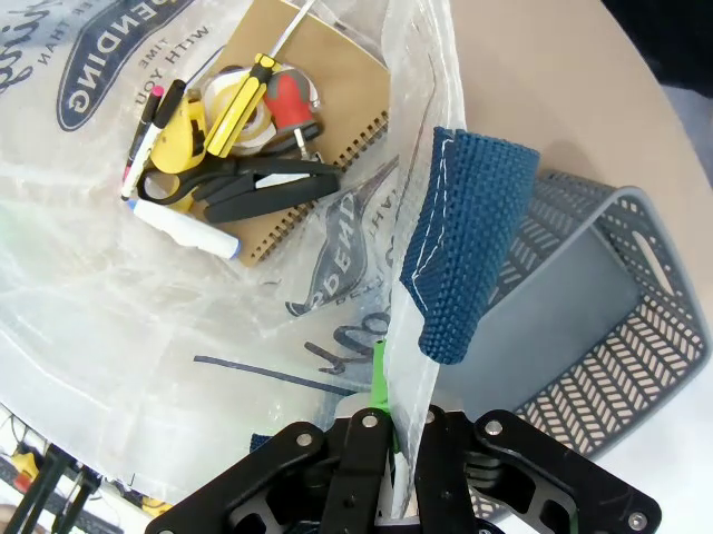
Input: Which is farther out, pixel <568, 104> or pixel <302, 428>?
A) pixel <568, 104>
B) pixel <302, 428>
Output: A) pixel <568, 104>
Input: Where along the depth axis is pixel <667, 120>, counting from the camera?
A) 64 mm
B) 139 mm
C) 30 mm
D) 299 mm
Output: D) 299 mm
Input: 60 mm — is pixel <457, 471> closer than that to the camera?
A) No
B) Yes
Output: A) No
Input: How far does pixel <231, 515> lie from the point of view of this shot?
A) 73 mm
B) 40 mm
C) 21 mm
Output: A) 73 mm
Input: What depth does the camera see pixel <296, 450> at?
A) 134 mm
B) 93 mm
Output: B) 93 mm
Input: Could you estimate how far pixel <550, 504> is from the camera?
A) 47 mm
B) 78 mm
Output: B) 78 mm
